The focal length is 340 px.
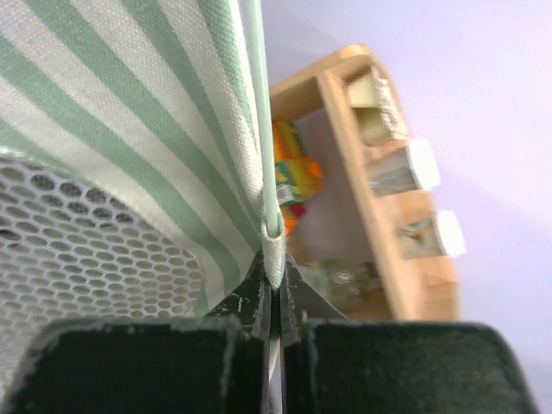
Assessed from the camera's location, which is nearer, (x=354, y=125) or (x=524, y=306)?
(x=354, y=125)

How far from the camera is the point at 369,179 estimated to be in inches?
17.87

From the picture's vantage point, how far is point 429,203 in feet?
1.91

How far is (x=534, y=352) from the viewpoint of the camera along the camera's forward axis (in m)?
0.56

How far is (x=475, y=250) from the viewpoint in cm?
58.0

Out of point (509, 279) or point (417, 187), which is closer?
point (417, 187)

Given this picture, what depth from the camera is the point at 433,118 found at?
574 millimetres

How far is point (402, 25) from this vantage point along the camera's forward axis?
57.1 centimetres

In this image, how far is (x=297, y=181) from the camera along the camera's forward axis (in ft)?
1.85

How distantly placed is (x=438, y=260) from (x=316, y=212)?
0.25 m

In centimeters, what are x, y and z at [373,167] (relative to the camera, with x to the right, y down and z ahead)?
(12.6, -5.7, 45.2)

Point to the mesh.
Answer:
(78, 249)

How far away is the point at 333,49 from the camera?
63.3 cm

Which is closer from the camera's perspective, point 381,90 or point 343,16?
point 381,90

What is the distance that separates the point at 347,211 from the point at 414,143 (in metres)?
0.27

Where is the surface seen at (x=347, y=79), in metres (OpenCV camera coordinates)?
(0.100, -0.193, 0.497)

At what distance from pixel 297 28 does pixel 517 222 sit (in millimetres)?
528

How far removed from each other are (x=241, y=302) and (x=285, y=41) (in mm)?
692
